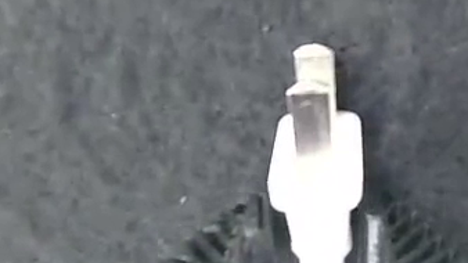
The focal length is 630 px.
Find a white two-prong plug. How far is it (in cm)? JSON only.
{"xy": [312, 166], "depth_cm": 10.1}
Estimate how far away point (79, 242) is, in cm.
12.0
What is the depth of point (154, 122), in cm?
11.1
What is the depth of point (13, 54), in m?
0.107
